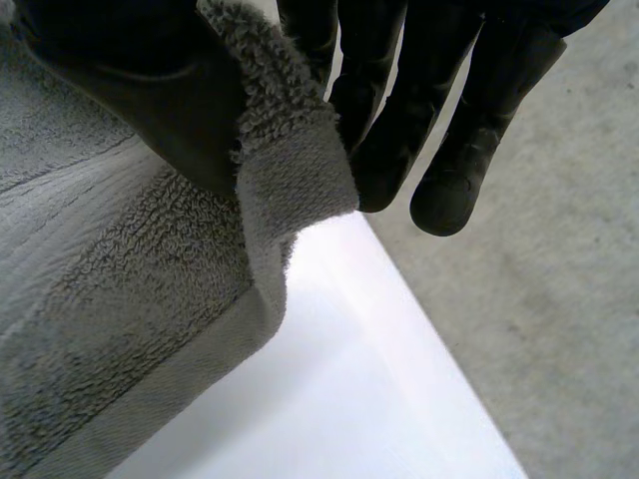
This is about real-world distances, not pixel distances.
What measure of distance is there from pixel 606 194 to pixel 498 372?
0.297m

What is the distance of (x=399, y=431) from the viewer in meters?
0.491

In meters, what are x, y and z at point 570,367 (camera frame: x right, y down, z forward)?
(0.352, 0.182, 0.539)

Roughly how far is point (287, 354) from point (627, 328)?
0.431 meters

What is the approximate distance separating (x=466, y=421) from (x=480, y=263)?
0.756ft

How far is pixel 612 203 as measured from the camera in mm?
486

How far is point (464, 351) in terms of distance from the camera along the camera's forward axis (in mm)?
627

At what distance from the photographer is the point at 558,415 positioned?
556mm

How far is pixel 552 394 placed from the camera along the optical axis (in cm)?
55.7

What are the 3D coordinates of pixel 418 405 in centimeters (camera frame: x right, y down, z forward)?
(14.0, 23.1, 53.4)

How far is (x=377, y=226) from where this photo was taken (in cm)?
69.1

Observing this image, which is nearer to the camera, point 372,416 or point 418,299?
point 372,416

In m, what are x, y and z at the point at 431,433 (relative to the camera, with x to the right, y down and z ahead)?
(0.153, 0.261, 0.516)

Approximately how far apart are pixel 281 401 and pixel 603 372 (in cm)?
43.0

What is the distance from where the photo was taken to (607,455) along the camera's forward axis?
0.527 metres

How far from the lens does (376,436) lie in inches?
18.43

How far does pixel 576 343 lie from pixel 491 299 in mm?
120

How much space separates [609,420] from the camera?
52.0 cm

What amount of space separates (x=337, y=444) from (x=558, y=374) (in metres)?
0.339
